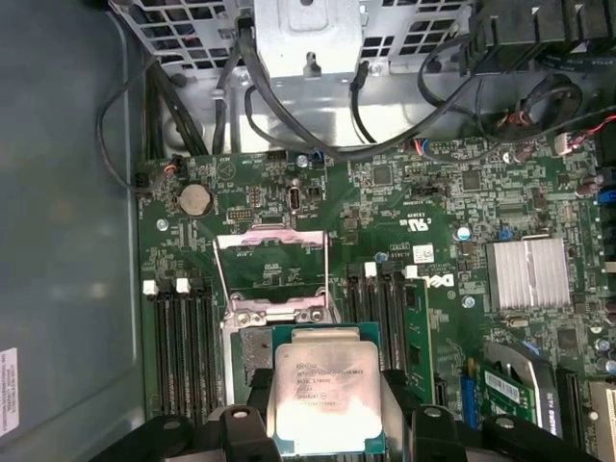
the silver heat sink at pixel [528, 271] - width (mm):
47
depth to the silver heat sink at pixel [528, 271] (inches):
9
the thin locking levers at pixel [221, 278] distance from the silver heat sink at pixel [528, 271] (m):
0.19
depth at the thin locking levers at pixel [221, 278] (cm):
23
